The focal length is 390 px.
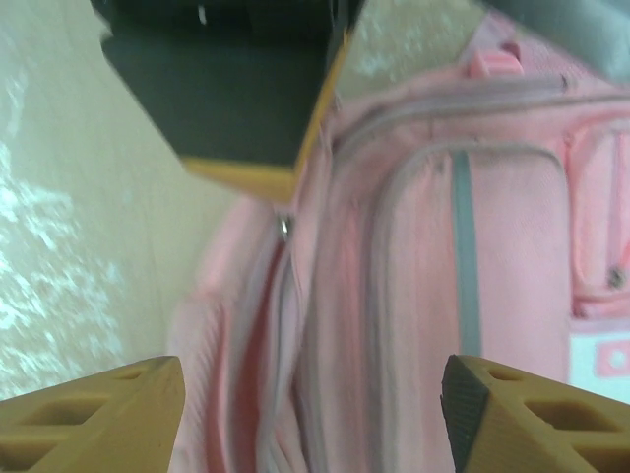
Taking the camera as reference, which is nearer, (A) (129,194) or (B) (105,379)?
(B) (105,379)

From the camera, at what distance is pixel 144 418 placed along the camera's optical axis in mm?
75

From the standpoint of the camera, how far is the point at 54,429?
61 mm

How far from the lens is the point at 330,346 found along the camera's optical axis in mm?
211

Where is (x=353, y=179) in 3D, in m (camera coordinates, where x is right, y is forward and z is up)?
(0.021, 0.216, 0.031)

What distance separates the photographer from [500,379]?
0.079m

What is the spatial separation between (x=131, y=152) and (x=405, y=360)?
188mm

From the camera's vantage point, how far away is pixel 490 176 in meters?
0.216

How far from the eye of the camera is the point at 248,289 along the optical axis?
0.666 ft

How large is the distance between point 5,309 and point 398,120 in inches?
8.97

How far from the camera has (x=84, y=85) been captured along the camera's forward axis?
0.202m

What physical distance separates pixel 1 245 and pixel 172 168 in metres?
0.091

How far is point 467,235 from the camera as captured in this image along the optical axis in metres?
0.214

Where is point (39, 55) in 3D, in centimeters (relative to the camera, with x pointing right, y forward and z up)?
(-14.2, 19.6, 9.2)

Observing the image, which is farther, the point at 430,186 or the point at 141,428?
the point at 430,186

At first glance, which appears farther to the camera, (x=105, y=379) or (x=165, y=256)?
(x=165, y=256)

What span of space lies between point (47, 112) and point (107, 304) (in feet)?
0.342
